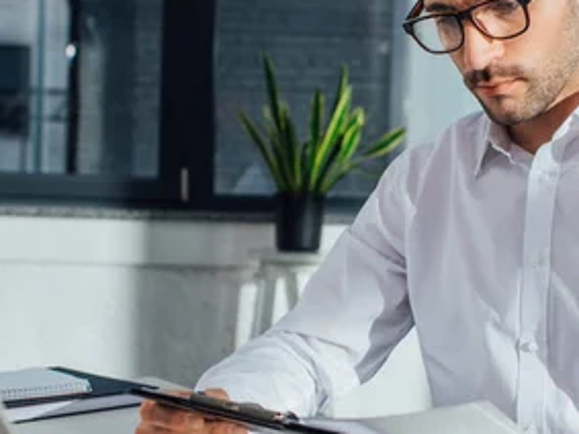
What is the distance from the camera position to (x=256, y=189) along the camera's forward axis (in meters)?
3.84

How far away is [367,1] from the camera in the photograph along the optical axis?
388 cm

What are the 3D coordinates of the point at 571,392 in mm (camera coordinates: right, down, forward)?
(353, 219, 1520)

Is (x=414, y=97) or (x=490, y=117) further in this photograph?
(x=414, y=97)

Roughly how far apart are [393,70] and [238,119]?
0.52m

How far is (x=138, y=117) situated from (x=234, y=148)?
12.1 inches

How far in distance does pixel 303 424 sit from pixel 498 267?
2.10 feet

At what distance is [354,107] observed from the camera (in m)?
3.91

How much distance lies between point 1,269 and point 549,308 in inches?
92.4

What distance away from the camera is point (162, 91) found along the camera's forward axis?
3797 mm

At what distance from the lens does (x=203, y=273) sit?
3665 mm

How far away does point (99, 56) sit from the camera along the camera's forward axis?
3.80m

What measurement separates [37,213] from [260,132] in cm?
74

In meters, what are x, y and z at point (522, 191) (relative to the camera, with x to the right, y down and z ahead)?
(0.31, -0.03, 1.63)

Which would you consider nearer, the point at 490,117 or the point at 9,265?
the point at 490,117

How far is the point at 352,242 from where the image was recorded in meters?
1.81

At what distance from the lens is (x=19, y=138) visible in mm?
3787

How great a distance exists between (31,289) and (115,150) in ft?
1.69

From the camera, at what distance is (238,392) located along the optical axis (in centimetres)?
150

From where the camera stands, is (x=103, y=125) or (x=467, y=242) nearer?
(x=467, y=242)

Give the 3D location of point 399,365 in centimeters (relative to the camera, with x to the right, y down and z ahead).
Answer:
(33, 44, 365)
